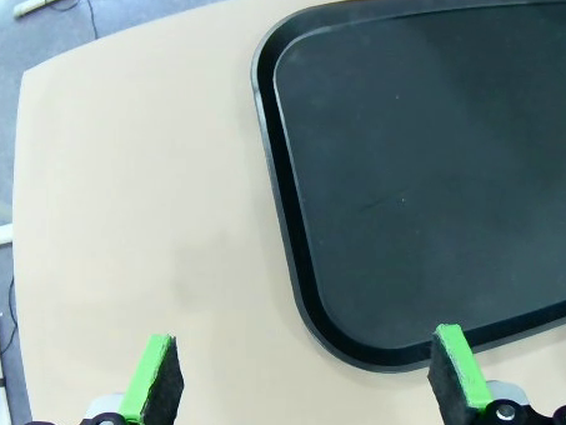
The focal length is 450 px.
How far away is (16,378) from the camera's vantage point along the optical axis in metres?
1.18

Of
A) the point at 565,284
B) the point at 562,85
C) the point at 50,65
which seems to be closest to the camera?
the point at 565,284

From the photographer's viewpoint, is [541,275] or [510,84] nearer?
[541,275]

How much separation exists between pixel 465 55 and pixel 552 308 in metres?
0.19

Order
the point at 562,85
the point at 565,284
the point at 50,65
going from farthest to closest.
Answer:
the point at 50,65 > the point at 562,85 > the point at 565,284

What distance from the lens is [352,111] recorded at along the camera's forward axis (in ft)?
1.01

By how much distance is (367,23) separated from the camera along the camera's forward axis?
1.073ft

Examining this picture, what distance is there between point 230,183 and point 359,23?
0.16 meters

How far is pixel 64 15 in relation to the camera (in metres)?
1.51

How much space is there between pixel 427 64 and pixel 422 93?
0.03 metres

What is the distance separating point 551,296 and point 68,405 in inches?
13.50

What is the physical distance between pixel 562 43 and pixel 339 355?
0.30 m

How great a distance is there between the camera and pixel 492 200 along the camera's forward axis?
280 mm

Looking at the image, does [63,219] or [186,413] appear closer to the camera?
[186,413]

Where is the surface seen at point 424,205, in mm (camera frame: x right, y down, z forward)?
(91, -5, 284)

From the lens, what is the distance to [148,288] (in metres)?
0.30

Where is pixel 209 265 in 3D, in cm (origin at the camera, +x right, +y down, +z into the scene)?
(-4.9, 3.5, 29.6)

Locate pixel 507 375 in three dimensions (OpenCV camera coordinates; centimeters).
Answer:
(14.3, 10.5, 25.2)

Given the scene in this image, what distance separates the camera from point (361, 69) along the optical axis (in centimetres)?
31.6

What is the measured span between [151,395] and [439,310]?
0.667 feet

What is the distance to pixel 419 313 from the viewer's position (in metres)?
0.27

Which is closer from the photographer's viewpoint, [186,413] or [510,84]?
[186,413]

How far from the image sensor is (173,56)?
0.34 m
